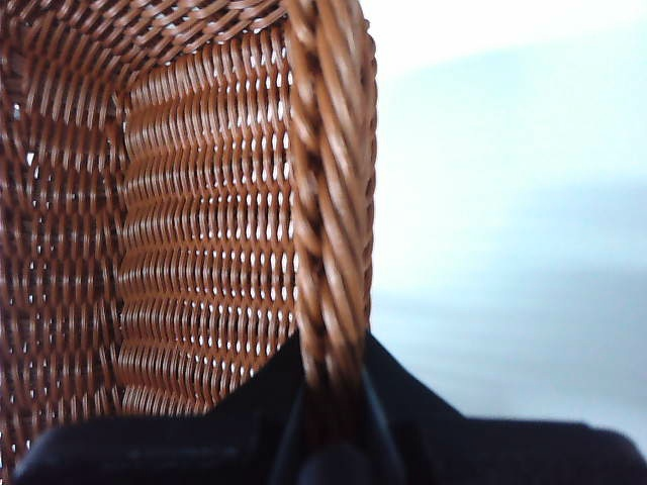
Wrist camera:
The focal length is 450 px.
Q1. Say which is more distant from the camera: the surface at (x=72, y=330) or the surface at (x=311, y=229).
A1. surface at (x=72, y=330)

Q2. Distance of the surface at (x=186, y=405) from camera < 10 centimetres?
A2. No.

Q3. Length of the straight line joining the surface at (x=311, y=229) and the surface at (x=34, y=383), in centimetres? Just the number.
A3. 20.0

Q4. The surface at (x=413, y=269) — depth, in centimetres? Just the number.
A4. 30.9

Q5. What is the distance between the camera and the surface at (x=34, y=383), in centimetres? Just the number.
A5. 21.8

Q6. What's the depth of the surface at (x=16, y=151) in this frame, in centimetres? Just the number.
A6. 22.1

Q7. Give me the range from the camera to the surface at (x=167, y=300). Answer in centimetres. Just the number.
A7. 22.2

